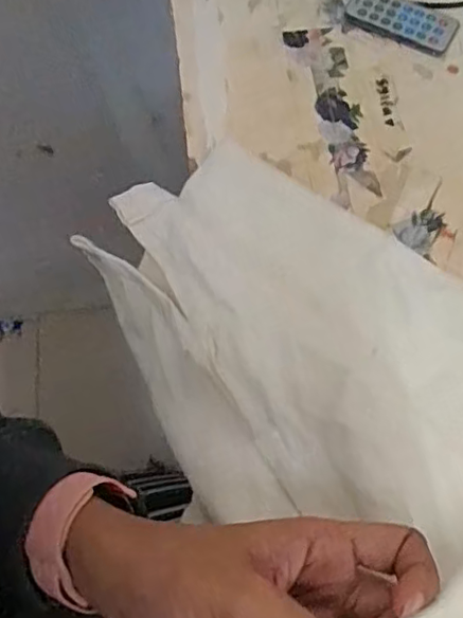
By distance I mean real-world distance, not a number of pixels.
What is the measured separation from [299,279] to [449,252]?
0.350 ft

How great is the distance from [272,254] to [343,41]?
0.675ft

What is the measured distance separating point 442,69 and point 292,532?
38.4cm

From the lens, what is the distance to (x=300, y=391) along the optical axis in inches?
13.80

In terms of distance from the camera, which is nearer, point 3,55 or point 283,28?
point 283,28

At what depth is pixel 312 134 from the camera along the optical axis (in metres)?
0.462

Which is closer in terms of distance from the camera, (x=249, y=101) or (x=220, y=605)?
(x=220, y=605)

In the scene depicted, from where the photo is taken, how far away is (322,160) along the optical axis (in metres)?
0.454

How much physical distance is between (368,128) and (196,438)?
256 millimetres

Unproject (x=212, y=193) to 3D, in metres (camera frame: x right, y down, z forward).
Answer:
(-0.013, -0.078, 0.439)

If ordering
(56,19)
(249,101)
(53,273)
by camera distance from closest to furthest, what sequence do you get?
(249,101), (56,19), (53,273)

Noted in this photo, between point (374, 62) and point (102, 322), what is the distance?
84.3 centimetres

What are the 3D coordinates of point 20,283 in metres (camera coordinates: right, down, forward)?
(-0.366, -0.045, 1.137)

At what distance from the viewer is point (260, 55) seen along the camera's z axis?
50.0 cm

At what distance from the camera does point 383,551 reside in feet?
0.852

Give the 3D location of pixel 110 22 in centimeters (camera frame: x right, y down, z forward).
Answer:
(-13.2, -31.4, 72.3)

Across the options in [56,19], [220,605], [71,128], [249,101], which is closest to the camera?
[220,605]

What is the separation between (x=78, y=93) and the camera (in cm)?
80.2

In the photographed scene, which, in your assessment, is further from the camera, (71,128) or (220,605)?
(71,128)

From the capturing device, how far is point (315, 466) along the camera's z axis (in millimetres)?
336

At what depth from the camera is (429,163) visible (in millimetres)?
453

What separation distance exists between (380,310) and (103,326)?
2.980 ft

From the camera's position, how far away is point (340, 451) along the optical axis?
32.5 centimetres
